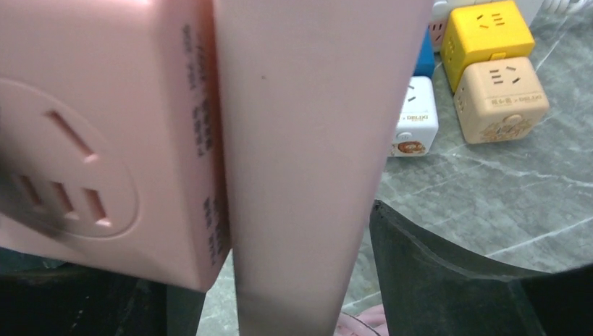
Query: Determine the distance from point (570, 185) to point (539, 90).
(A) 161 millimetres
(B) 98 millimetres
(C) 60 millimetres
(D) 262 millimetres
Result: (B) 98 millimetres
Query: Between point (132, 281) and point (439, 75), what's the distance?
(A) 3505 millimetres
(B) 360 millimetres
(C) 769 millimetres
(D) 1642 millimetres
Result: (B) 360 millimetres
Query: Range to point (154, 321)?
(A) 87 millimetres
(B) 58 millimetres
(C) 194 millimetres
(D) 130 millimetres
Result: (A) 87 millimetres
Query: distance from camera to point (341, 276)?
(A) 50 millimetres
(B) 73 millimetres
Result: (B) 73 millimetres
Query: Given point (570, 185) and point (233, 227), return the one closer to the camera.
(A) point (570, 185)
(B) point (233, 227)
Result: (B) point (233, 227)
